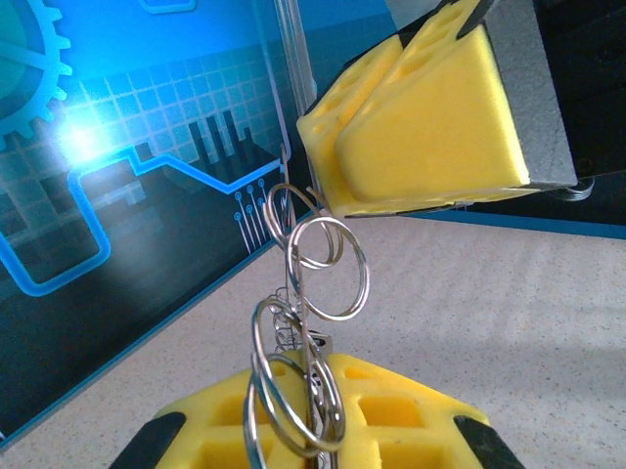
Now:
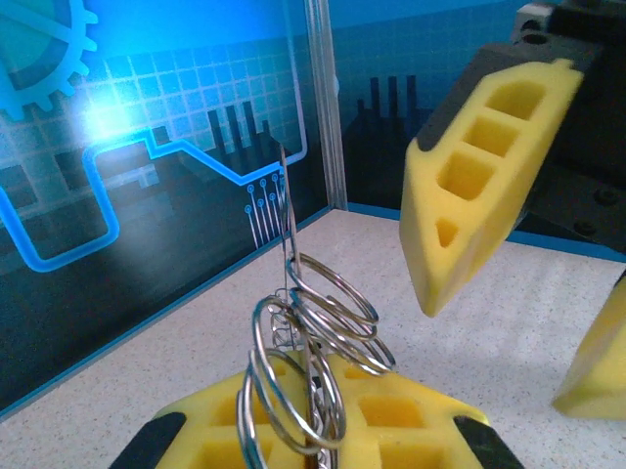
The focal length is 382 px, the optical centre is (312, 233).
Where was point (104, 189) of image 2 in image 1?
[92, 209]
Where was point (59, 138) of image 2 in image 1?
[42, 163]
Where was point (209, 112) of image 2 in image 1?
[190, 125]
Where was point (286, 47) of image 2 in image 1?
[260, 53]
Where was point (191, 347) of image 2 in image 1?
[191, 357]
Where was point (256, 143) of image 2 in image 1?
[240, 150]
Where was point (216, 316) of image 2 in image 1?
[214, 324]
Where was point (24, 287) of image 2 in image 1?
[21, 313]
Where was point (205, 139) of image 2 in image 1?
[188, 151]
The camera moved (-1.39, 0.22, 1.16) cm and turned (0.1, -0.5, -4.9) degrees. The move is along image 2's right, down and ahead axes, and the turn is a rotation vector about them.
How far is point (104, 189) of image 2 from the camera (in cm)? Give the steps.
Match in image 1: (92, 209)
Lens distortion: small
Corrected for the turn = (92, 209) rotated by (-0.1, 0.5, 4.9) degrees = (99, 191)
Disparity in x = 99 - 104 = -5 px, too small to triangulate
Depth ~ 57.1 cm
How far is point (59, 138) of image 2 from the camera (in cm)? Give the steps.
Match in image 1: (42, 163)
Lens distortion: small
Corrected for the turn = (42, 163) rotated by (-0.1, 0.5, 4.9) degrees = (54, 142)
Disparity in x = 54 - 59 = -5 px, too small to triangulate
Depth ~ 51.4 cm
